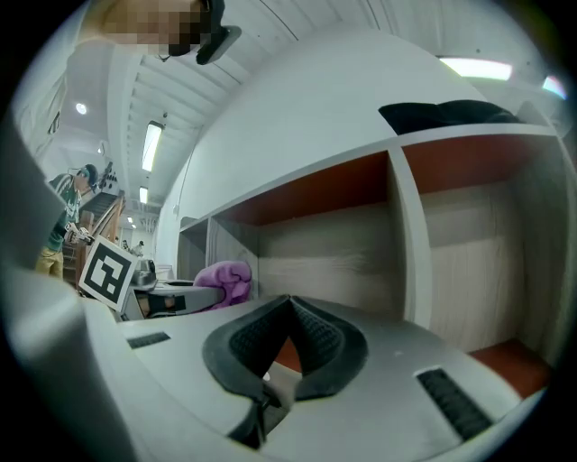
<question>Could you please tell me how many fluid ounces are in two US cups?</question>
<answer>Two US cups are equal to 16 US fluid ounces.</answer>
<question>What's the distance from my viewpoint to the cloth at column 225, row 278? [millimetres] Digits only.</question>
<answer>190</answer>
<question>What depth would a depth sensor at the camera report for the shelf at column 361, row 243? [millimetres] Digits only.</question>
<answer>212</answer>
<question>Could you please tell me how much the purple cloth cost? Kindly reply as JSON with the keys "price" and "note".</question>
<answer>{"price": null, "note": "The price of the purple cloth can't be told from the photo."}</answer>
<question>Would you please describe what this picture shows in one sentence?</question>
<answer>A black two-fingered gripper is seen in front of a white surface and wooden shelf compartments, with a purple cloth, a square black-and-white marker and a person in a cap off to the left.</answer>
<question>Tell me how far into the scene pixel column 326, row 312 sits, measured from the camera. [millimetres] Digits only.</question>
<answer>75</answer>
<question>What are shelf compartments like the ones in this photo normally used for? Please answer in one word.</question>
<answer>Storage</answer>
